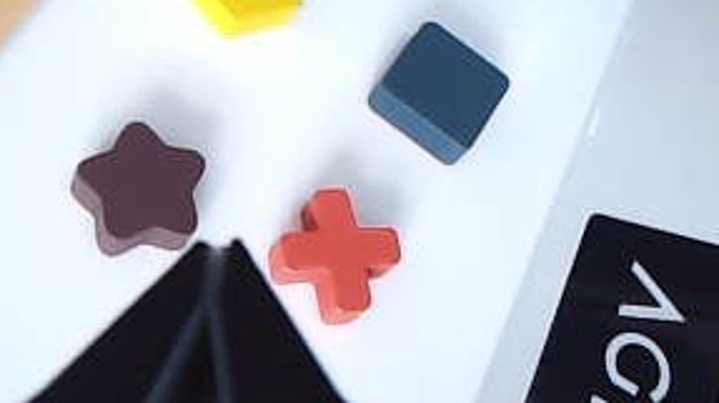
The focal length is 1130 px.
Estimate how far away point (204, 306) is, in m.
0.101
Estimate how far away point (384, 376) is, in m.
0.312
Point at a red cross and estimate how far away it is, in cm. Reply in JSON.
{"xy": [339, 254], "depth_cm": 31.1}
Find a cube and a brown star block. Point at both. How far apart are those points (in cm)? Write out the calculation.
Cube: pixel (439, 91), depth ≈ 34.3 cm
Brown star block: pixel (139, 183), depth ≈ 30.1 cm
Difference across the image ≈ 8.9 cm
Depth difference = 34.3 − 30.1 = 4.2 cm
Straight-line distance = √(difference across the image² + depth difference²) = √(8.9² + 4.2²) = 9.8 cm
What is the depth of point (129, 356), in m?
0.090
